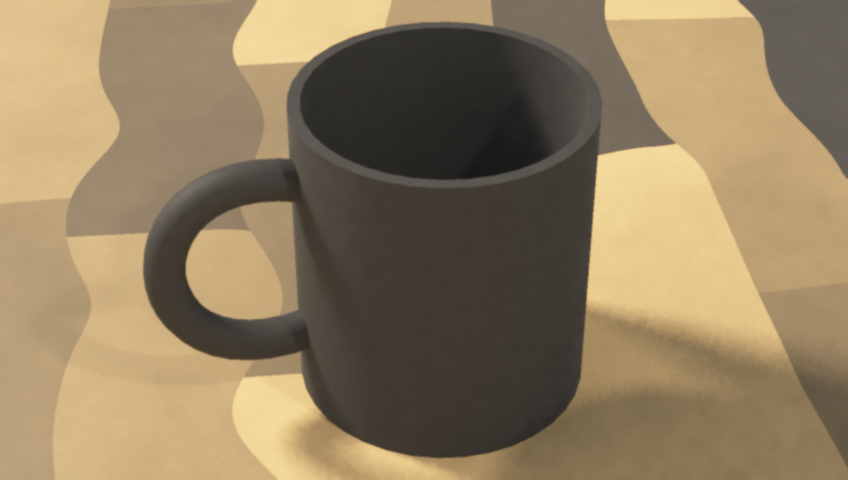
Of the surface at (403, 158) and the mug at (415, 262), which one is farther from the camera? Answer: The surface at (403, 158).
What's the range from the camera to the surface at (377, 306)? Report lengths in cm. A rough figure will do. Write numbers in words. Answer: Thirty-six centimetres.
From this vantage point, how far off is the surface at (382, 95)? Report lengths in cm. A rough figure will do. Write numbers in words. Answer: Forty centimetres.
How far does the surface at (369, 423) lie from the point of view of this shot? Report lengths in cm. A rough figure will do. Write numbers in words. Answer: Thirty-nine centimetres.
How far does the surface at (584, 75) lie from the point of view of this shot? Report lengths in cm. A rough figure will do. Write numbers in words. Answer: Thirty-eight centimetres.
Length of the straight line joining the surface at (326, 120) and the surface at (262, 326)? Report lengths in cm. A rough figure will do. Write numbers in words. Answer: Five centimetres.
How much distance separates the camera from the surface at (262, 326)? Report lengths in cm. A rough figure will do. Write numbers in words. Answer: Thirty-nine centimetres.
What depth does the camera see the surface at (326, 120) at? Report lengths in cm. A rough figure will do. Write numbers in words. Answer: Thirty-nine centimetres.
